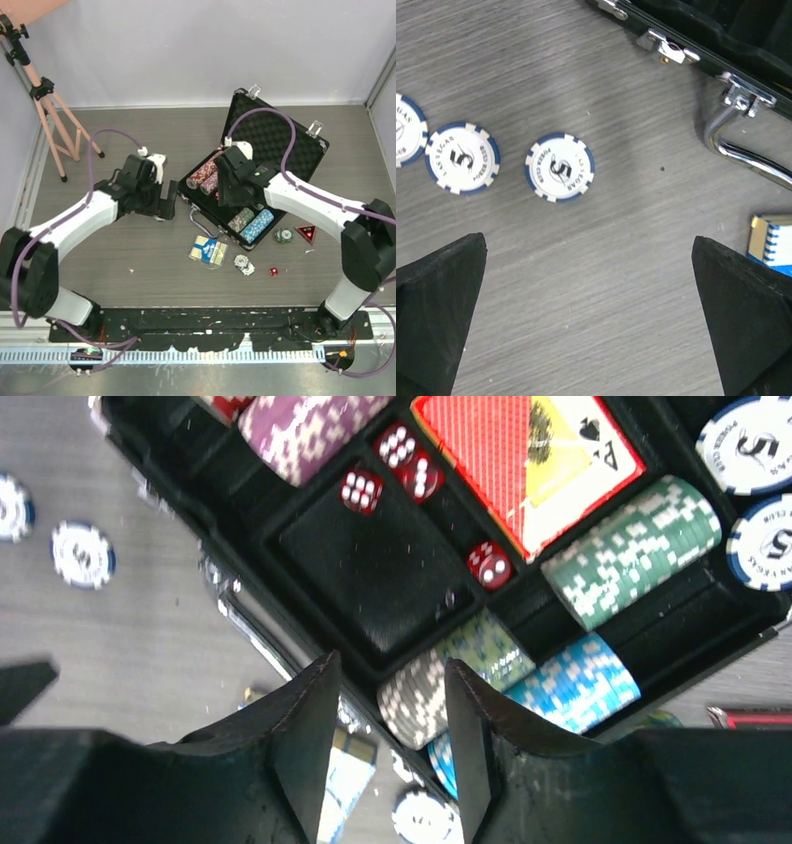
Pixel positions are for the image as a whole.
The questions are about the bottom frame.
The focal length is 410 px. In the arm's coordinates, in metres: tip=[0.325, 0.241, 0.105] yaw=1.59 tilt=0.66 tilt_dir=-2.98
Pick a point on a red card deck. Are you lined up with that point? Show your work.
Red card deck: pixel (528, 457)
Spot straight below the gripper: (408, 616)
Error right in the picture: about 0.056 m
Error up in the picture: about 0.081 m
Picture right, in the arm's axes = (cos(yaw), sin(yaw)) = (cos(1.59), sin(1.59)) = (-0.019, 1.000)
Picture up, in the arm's axes = (-sin(yaw), cos(yaw)) = (-1.000, -0.019)
Move = error right * picture right + error up * picture up = 0.056 * (-0.019, 1.000) + 0.081 * (-1.000, -0.019) = (-0.082, 0.054) m
Goal = tip + move = (0.325, 0.241) + (-0.082, 0.054) = (0.243, 0.295) m
Length of the move = sqrt((-0.082)^2 + 0.054^2) = 0.098 m
Lined up (within 0.02 m)? 0.098 >= 0.02, so no
